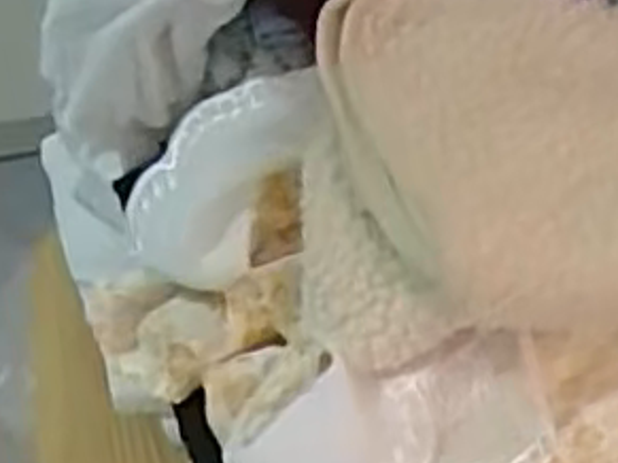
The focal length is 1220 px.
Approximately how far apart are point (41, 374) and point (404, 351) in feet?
4.593

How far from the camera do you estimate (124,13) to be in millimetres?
555

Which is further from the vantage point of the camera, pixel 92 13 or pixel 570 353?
pixel 92 13

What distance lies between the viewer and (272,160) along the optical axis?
528 millimetres

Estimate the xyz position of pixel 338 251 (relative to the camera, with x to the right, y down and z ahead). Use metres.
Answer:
(0.011, 0.007, 0.447)

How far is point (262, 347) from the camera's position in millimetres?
500

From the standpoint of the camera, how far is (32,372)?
178.3 centimetres

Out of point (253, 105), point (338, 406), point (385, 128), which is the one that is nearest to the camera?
point (338, 406)

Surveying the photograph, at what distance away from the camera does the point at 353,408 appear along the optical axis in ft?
1.360

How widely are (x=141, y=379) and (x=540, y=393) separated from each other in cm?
20.4

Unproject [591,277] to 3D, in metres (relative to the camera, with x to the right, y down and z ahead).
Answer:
(0.094, 0.015, 0.398)

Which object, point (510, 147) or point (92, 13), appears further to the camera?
point (92, 13)

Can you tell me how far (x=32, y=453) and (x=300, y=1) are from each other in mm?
1206

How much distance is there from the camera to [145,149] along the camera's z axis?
609 mm

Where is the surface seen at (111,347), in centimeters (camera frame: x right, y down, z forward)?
(-9.1, 5.4, 58.6)

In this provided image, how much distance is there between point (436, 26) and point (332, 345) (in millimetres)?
155

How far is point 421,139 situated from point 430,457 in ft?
0.388

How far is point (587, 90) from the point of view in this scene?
0.462m

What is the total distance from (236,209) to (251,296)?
4.7 cm

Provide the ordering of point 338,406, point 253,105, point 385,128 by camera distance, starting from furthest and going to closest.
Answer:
point 253,105, point 385,128, point 338,406

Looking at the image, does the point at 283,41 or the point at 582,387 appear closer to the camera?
the point at 582,387

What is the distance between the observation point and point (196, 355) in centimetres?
51.8

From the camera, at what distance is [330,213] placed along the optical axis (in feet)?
1.486
